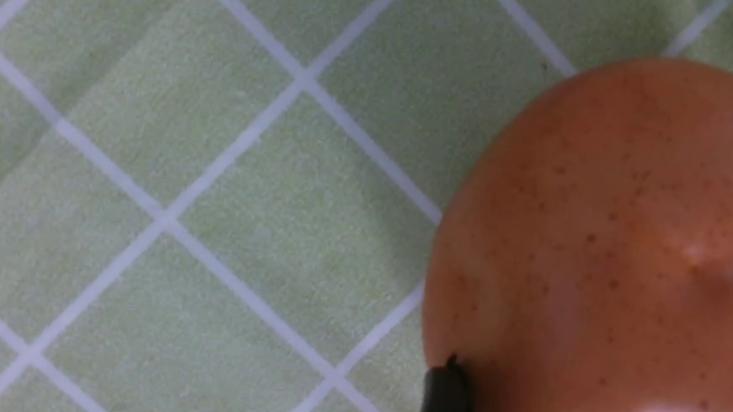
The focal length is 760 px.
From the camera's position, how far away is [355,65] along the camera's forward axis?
15.3 centimetres

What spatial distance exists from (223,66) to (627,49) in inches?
3.20

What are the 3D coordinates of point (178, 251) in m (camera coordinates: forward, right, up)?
(0.154, -0.038, -0.009)

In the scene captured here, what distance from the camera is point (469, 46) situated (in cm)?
15.5

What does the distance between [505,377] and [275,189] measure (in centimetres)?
7.0

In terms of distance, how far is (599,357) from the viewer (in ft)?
0.314

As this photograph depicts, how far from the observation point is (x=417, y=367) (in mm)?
162

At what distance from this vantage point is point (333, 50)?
0.500 feet

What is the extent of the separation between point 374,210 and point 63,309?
66mm

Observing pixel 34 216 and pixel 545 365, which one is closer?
pixel 545 365

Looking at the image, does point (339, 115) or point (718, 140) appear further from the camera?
point (339, 115)

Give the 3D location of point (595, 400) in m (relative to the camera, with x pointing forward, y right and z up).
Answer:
(0.095, 0.028, -0.024)

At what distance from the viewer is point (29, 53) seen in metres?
0.148

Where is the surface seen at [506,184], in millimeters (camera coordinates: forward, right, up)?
(112, 21, 3)

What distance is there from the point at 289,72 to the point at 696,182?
8.2 cm

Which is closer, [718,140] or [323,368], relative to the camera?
[718,140]

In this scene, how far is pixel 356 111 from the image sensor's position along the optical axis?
6.07 inches

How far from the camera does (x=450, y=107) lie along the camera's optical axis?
156 millimetres

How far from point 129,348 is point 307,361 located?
3.7 cm

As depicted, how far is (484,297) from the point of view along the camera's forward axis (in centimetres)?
10.9
